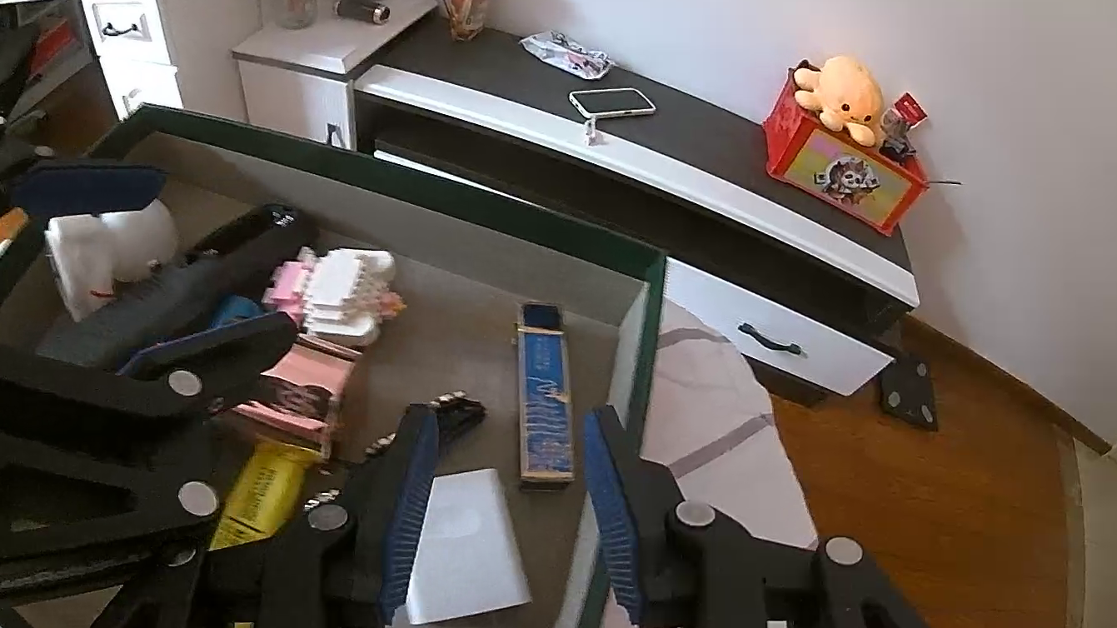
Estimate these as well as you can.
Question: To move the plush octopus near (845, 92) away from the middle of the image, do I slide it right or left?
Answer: Right

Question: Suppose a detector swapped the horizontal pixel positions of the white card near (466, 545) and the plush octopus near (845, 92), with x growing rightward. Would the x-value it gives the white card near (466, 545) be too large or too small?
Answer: Too large

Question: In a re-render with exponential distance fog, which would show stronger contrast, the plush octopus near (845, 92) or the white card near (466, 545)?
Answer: The white card

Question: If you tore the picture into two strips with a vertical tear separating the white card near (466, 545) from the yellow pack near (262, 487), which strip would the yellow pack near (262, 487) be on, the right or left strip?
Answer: Left

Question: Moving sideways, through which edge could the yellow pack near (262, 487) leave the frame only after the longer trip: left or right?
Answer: Right

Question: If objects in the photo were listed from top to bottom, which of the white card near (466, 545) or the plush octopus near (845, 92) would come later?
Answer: The white card

